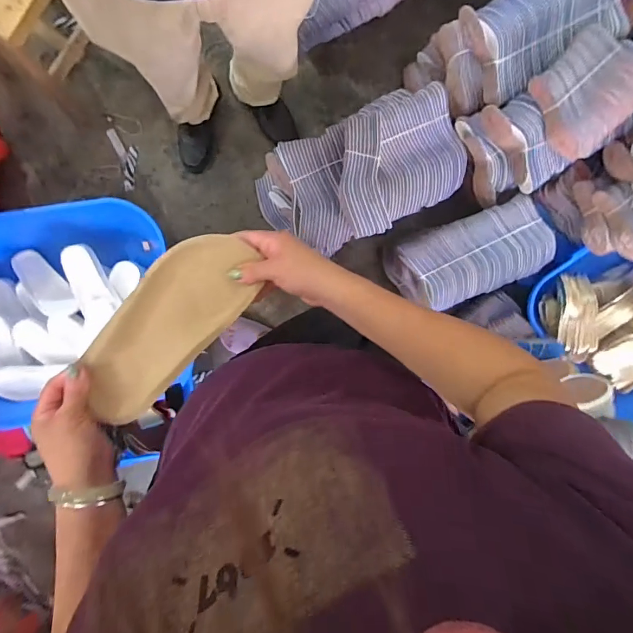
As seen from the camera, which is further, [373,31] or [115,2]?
[373,31]

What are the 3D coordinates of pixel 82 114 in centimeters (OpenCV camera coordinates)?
(-72.4, -62.4, 128.7)

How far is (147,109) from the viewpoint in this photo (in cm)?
129.1

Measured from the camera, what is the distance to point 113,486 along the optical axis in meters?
0.445

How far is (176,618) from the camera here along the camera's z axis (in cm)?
21.8

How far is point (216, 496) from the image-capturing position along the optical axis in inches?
10.04

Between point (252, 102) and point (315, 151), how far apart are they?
44.3 cm

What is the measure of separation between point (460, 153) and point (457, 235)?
0.258 metres

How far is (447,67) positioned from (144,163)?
3.101 ft

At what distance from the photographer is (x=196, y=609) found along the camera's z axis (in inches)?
8.65

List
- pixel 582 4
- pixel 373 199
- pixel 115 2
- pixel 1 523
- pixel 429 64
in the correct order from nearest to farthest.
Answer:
pixel 115 2, pixel 373 199, pixel 582 4, pixel 429 64, pixel 1 523

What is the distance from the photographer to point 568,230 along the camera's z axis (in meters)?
1.333

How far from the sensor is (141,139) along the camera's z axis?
4.331ft

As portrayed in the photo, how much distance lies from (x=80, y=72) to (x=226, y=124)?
0.452 meters

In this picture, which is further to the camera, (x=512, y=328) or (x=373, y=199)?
(x=512, y=328)

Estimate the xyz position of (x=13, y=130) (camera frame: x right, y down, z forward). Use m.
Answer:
(-0.958, -0.587, 1.318)

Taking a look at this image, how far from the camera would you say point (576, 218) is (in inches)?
51.02

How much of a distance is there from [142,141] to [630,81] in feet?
4.349

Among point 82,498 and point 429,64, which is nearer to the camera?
point 82,498

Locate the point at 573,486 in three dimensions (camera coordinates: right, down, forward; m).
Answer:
(0.131, 0.087, 0.212)

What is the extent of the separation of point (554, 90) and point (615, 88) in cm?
12.8

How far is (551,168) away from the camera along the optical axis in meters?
1.099

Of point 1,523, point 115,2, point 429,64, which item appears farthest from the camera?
point 1,523
